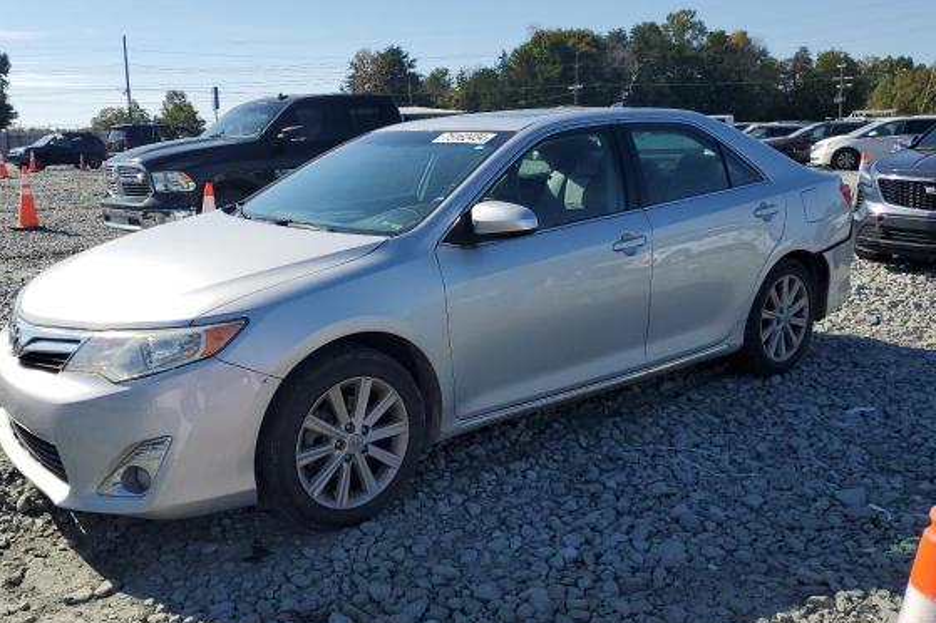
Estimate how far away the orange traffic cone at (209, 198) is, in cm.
986.3
